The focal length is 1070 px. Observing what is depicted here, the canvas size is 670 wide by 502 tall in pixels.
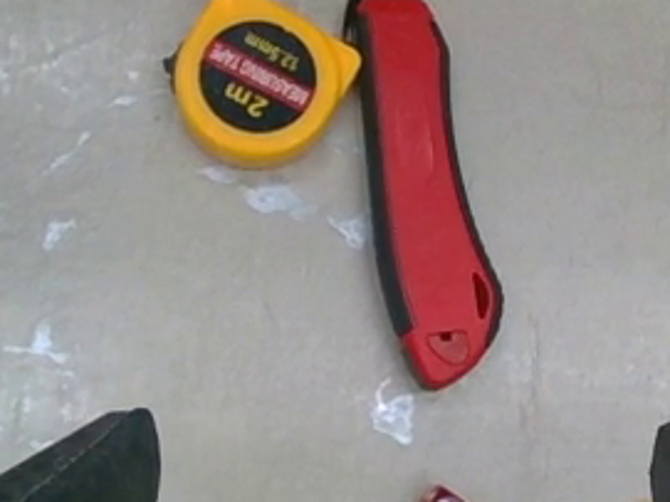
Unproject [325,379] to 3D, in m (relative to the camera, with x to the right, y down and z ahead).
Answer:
(-0.002, 0.046, 0.382)

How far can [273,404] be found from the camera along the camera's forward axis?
379 mm

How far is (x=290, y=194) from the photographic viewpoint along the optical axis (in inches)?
15.38

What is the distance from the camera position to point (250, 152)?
372 mm

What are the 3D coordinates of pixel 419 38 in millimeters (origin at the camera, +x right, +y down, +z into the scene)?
(31, -77, 385)

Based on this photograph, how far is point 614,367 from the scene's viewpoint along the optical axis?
39.3cm

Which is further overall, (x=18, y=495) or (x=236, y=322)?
(x=236, y=322)

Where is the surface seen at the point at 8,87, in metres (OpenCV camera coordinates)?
(-0.112, -0.057, 0.387)

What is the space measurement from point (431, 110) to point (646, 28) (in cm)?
10.2

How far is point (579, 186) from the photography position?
1.317 ft

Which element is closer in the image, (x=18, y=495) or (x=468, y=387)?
(x=18, y=495)

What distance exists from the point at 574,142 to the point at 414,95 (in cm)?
6.9

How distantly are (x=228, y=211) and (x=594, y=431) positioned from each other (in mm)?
156

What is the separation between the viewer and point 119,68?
15.42 inches

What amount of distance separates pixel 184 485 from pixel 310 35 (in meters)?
0.162

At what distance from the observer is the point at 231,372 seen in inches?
14.95

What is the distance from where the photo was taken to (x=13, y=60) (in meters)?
0.388

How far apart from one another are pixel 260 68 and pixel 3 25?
93 millimetres

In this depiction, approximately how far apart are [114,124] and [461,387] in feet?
0.508

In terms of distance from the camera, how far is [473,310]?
0.369 metres
